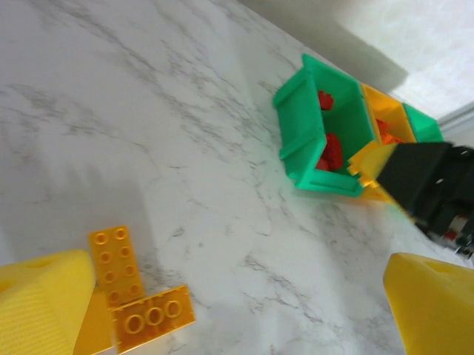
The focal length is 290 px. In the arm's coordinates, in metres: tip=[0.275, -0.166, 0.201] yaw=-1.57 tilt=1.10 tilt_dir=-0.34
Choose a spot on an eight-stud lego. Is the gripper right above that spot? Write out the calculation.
Eight-stud lego: at (112, 260)
Where the gripper would land: (117, 298)
Offset right in the picture ≈ -0.010 m
Offset up in the picture ≈ 0.029 m
Picture right, in the arm's axes = (cos(yaw), sin(yaw)) = (cos(-1.57), sin(-1.57)) = (0.001, -1.000)
Picture up, in the arm's axes = (-sin(yaw), cos(yaw)) = (1.000, 0.001)
Move = offset right × picture right + offset up × picture up = -0.010 × (0.001, -1.000) + 0.029 × (1.000, 0.001) = (0.029, 0.010) m
Target = tip + move = (0.275, -0.166) + (0.029, 0.010) = (0.304, -0.156) m
Distance to move = √(0.029² + 0.010²) = 0.031 m
Lined up (within 0.02 m)? 0.031 ≥ 0.02, so no
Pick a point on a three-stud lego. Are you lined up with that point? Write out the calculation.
Three-stud lego: at (152, 320)
Where the gripper would land: (117, 298)
Offset right in the picture ≈ 0.028 m
Offset up in the picture ≈ -0.015 m
Picture right, in the arm's axes = (cos(yaw), sin(yaw)) = (cos(-1.57), sin(-1.57)) = (0.001, -1.000)
Picture up, in the arm's axes = (-sin(yaw), cos(yaw)) = (1.000, 0.001)
Move = offset right × picture right + offset up × picture up = 0.028 × (0.001, -1.000) + (-0.015) × (1.000, 0.001) = (-0.015, -0.028) m
Target = tip + move = (0.275, -0.166) + (-0.015, -0.028) = (0.260, -0.194) m
Distance to move = √((-0.015)² + (-0.028)²) = 0.032 m
Lined up (within 0.02 m)? 0.032 ≥ 0.02, so no
